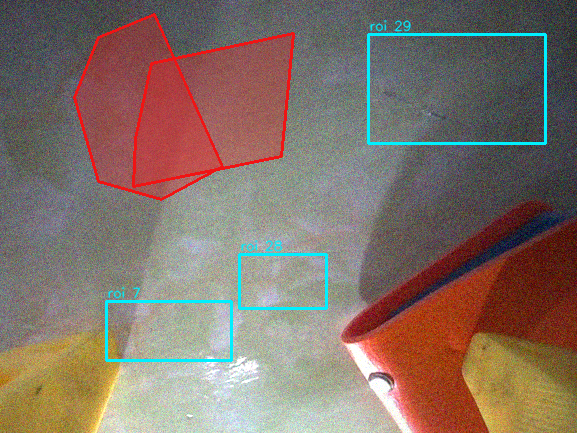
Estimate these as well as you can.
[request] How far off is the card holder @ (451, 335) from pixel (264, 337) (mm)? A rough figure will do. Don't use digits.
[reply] forty-eight millimetres
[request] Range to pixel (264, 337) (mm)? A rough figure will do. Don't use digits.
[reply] ninety-eight millimetres
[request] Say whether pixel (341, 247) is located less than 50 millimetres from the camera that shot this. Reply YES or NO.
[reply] NO
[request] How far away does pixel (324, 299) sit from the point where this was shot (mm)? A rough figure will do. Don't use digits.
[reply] ninety-eight millimetres
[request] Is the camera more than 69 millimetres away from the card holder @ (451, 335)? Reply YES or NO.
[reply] YES
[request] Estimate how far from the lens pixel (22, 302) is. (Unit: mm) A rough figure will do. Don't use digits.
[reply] ninety-two millimetres
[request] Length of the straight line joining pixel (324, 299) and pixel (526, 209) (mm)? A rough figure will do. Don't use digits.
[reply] sixty-one millimetres
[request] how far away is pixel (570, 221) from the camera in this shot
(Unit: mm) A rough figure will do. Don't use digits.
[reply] eighty-seven millimetres
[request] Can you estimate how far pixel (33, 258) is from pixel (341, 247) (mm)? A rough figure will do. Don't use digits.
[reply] eighty millimetres
